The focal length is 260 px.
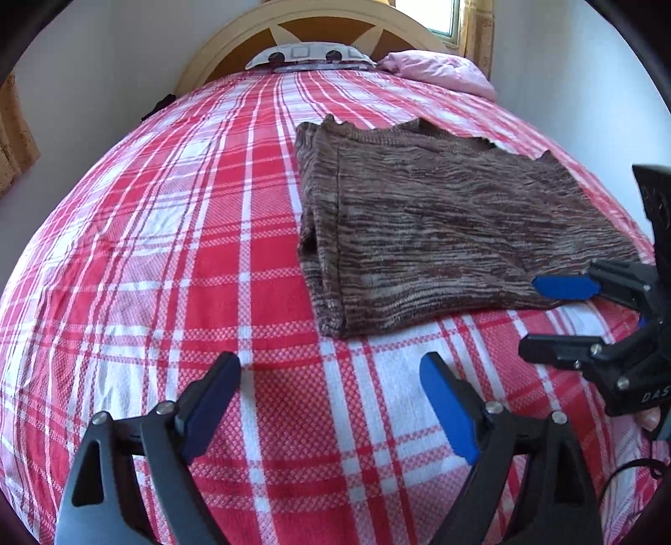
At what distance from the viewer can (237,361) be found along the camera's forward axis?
0.352ft

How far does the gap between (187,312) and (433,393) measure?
135 millimetres

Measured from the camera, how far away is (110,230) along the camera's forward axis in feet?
0.61

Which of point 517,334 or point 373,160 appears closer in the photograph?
point 517,334

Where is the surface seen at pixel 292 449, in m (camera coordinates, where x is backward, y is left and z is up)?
(-0.093, 0.015, -0.070)

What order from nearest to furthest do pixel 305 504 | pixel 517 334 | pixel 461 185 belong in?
pixel 305 504, pixel 517 334, pixel 461 185

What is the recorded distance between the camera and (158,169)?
258 mm

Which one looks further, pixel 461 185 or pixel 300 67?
pixel 300 67

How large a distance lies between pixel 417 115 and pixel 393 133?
0.22 meters

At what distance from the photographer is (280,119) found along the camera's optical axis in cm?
33.0

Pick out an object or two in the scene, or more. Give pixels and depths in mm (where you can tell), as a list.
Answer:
- red plaid bed (167, 260): 161 mm
- brown knit sweater (440, 234): 169 mm
- pink pillow (436, 69)

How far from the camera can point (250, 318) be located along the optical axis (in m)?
0.13

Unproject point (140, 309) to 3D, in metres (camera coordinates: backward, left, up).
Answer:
(-0.134, 0.122, -0.016)

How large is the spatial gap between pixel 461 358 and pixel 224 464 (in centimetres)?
12.7

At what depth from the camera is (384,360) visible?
12.0 cm

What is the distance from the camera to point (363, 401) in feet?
0.35

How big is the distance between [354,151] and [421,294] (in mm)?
163

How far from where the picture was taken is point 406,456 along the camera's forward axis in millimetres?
90
